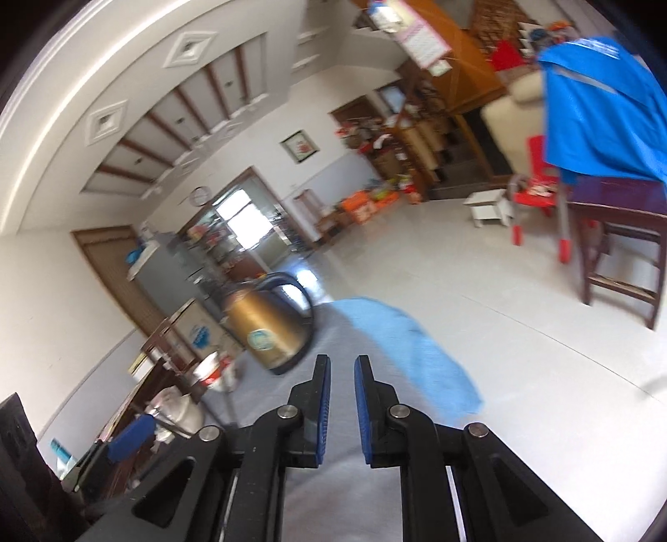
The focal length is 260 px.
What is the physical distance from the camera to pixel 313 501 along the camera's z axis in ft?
0.831

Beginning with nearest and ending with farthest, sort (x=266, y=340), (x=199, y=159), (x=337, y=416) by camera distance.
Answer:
(x=337, y=416), (x=266, y=340), (x=199, y=159)

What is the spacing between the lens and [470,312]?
118.6 cm

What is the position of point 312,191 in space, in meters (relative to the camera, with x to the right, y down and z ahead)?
(-0.467, -1.911, 4.515)

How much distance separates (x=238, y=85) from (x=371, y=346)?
3854mm

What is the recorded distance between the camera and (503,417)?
67.4cm

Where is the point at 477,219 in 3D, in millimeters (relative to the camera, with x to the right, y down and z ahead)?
(1046, -564, 1662)

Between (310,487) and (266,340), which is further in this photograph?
(266,340)

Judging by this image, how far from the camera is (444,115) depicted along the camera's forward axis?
256.6 centimetres

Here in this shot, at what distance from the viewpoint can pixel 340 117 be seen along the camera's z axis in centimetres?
421.9

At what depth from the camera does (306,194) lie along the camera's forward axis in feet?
14.479

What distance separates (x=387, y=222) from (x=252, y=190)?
8.880 feet

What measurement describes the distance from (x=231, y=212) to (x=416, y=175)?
11.010ft

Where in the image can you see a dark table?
(617, 199)

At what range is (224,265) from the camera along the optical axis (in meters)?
4.426

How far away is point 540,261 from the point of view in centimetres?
104.1

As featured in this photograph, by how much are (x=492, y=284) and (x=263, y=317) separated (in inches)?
47.38

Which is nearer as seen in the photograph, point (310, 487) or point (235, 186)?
point (310, 487)
